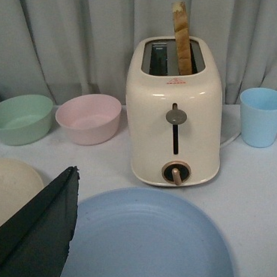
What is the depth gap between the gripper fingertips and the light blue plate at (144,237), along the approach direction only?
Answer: 0.152 metres
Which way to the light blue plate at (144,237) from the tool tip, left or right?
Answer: left
